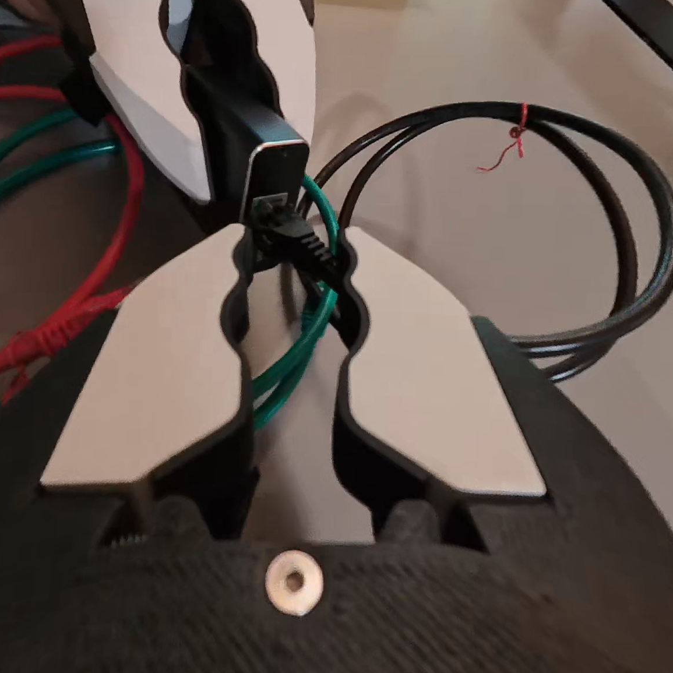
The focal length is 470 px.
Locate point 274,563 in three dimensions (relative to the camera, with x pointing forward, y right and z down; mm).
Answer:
(57, -7, 24)

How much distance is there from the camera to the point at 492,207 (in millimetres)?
280

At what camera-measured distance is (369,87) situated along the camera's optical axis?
30.1 centimetres

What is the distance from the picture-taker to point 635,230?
305 millimetres

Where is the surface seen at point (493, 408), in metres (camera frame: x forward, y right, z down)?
(0.081, 0.025, 0.011)

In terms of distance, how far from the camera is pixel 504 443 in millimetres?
77

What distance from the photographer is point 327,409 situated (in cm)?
19.7

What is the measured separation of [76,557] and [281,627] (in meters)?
0.026

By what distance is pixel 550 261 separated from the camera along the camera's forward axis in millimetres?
272

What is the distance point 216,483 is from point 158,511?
14 millimetres

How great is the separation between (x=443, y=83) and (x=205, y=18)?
21.5 cm

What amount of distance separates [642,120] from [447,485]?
0.428 metres

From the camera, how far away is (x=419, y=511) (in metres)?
0.067

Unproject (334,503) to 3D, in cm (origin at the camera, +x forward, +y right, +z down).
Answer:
(18.3, -0.2, 5.8)

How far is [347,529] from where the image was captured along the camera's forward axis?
181mm

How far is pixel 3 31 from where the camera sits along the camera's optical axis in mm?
227
